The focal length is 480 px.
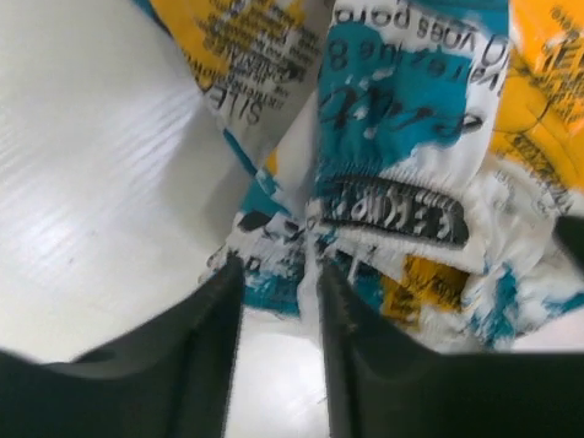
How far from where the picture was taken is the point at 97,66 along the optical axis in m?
0.167

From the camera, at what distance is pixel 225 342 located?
0.347 ft

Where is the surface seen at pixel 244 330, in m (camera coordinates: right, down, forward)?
(-0.027, 0.064, 0.276)

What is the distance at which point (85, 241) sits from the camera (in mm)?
202

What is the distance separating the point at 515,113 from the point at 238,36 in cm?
12.2

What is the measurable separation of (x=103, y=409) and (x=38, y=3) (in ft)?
0.479

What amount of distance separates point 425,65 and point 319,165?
50 mm

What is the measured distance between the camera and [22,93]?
0.530 ft

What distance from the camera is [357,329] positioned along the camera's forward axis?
89mm

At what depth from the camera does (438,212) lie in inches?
6.85

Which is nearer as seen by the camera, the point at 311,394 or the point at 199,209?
the point at 199,209

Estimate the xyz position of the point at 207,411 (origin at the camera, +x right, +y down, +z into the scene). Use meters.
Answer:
(-0.015, 0.035, 0.089)

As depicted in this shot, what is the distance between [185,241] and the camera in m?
0.224

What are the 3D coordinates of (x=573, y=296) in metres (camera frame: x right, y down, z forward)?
(0.142, 0.039, 0.239)

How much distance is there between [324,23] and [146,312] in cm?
15.6

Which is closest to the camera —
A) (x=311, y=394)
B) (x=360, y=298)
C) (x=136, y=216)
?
(x=360, y=298)

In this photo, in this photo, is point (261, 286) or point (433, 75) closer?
point (433, 75)

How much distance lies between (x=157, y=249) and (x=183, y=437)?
0.513 feet

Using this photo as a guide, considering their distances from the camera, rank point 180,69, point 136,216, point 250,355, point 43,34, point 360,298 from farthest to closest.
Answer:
1. point 250,355
2. point 136,216
3. point 180,69
4. point 43,34
5. point 360,298

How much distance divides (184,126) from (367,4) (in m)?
0.084

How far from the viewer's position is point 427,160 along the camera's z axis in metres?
0.168

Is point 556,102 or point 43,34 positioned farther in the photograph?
point 556,102

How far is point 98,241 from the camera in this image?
0.204 m
